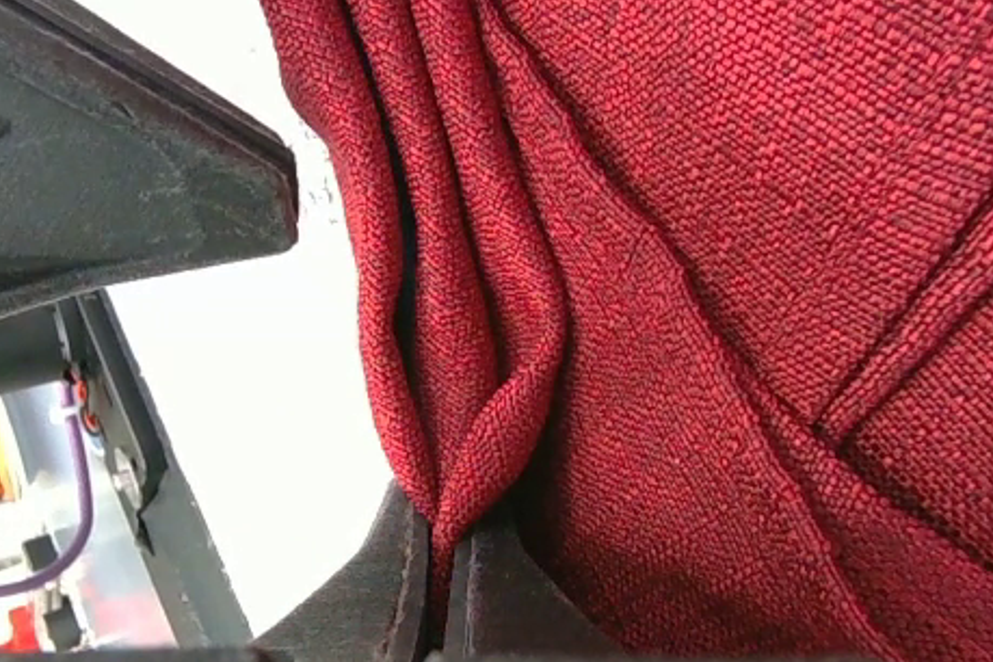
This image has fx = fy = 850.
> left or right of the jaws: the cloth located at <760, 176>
right
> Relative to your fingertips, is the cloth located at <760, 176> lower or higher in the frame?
higher
